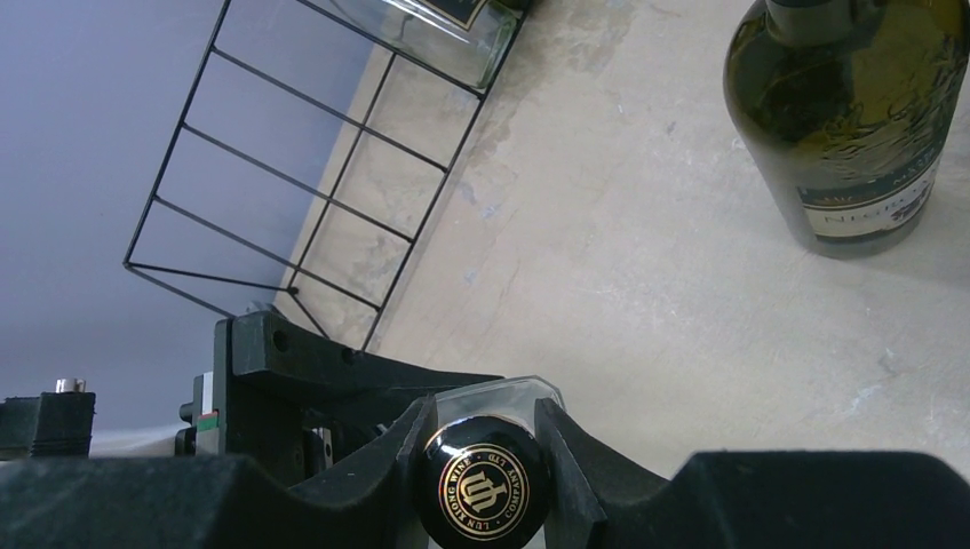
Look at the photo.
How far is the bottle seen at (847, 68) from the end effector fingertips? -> 15.0 cm
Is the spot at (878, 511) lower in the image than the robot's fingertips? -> yes
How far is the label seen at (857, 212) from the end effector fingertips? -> 20.3 cm
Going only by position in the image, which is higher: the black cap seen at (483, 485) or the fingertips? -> the fingertips
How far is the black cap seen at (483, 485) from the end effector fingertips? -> 5.1 cm
